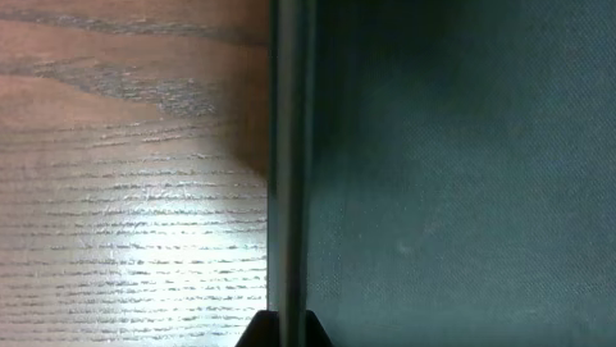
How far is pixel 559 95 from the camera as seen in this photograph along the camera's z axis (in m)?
0.13

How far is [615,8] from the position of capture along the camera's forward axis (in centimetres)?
12.2

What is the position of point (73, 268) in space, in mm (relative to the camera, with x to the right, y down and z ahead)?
(-77, 31, 131)

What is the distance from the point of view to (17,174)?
0.12 m

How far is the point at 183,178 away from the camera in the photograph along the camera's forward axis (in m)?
0.13

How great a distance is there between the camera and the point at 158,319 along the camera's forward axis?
13.7cm

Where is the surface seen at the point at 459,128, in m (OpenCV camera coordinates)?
(0.044, -0.013, 0.126)

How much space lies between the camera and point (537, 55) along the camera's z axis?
123 mm

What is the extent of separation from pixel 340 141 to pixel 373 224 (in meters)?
0.03

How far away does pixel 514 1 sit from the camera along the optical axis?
120 mm

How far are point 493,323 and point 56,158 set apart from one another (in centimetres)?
15.2

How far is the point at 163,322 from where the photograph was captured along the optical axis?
0.450 ft

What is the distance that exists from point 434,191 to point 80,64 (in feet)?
0.37

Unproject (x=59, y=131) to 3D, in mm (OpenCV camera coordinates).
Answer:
(-75, -13, 121)

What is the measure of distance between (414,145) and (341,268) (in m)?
0.04

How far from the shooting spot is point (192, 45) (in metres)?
0.12

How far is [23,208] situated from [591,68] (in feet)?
0.58

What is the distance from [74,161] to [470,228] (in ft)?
0.41
